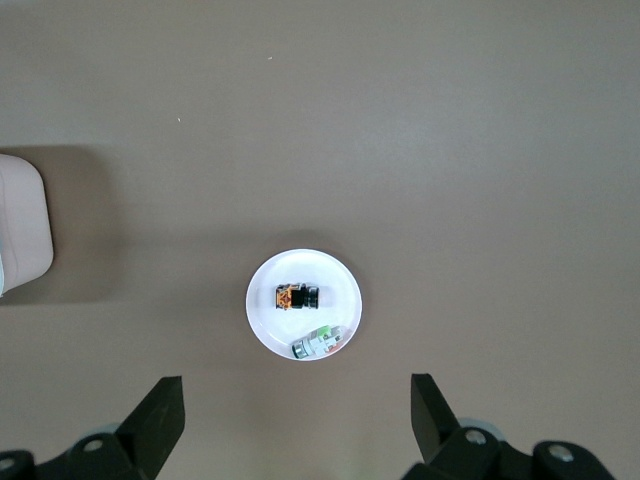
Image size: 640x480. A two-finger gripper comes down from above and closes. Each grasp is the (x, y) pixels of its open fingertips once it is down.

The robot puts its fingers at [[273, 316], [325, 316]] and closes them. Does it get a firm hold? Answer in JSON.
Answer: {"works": false, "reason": "misses"}

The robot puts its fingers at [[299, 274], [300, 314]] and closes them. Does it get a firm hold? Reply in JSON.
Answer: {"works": true}

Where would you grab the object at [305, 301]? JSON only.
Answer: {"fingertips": [[296, 277], [298, 311]]}

